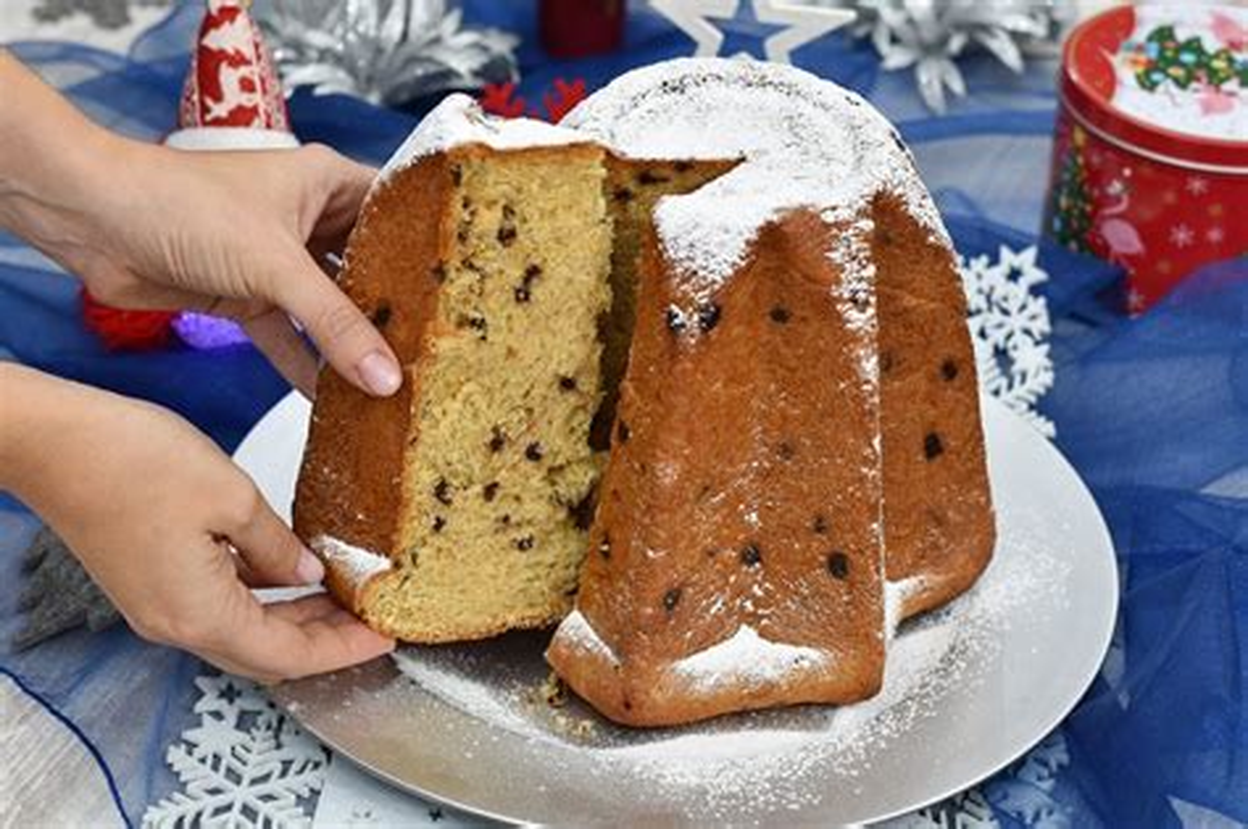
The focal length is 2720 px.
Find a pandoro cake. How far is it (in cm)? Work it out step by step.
Location: (659, 393)
Edges: (322, 388), (975, 398)
Size in the image = sqrt((975 - 322)^2 + (398 - 388)^2) = 653 px
True size ≈ 20.9 cm
Depth = focal length * true size / size in the image = 2720 * 20.9 / 653 = 87.1 cm
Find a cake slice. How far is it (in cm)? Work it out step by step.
Location: (469, 388)
Edges: (427, 640), (506, 125)
Size in the image = sqrt((506 - 427)^2 + (640 - 125)^2) = 521 px
True size ≈ 16.9 cm
Depth = focal length * true size / size in the image = 2720 * 16.9 / 521 = 88.2 cm
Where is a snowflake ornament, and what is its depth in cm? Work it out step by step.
Location: (1009, 330)
Edges: (1001, 246), (1041, 432)
Size in the image = sqrt((1041 - 1001)^2 + (432 - 246)^2) = 190 px
True size ≈ 7.6 cm
Depth = focal length * true size / size in the image = 2720 * 7.6 / 190 = 108.8 cm
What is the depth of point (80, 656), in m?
0.911
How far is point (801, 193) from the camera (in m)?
0.848
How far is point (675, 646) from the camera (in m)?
0.859
